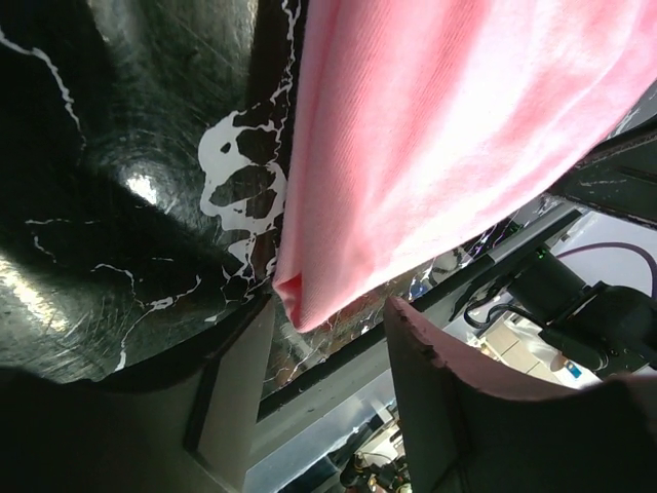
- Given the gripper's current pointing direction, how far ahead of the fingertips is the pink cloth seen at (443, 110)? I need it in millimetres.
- That'd be 10 millimetres.
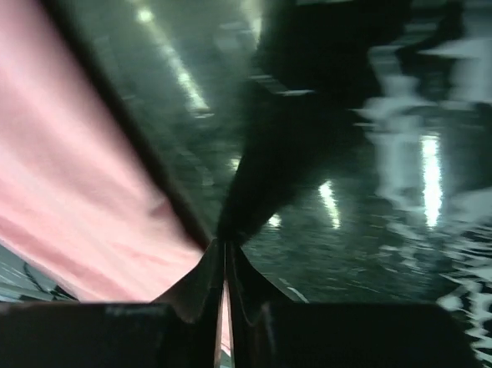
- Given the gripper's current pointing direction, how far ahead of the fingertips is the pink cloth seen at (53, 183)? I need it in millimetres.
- That'd be 16 millimetres.
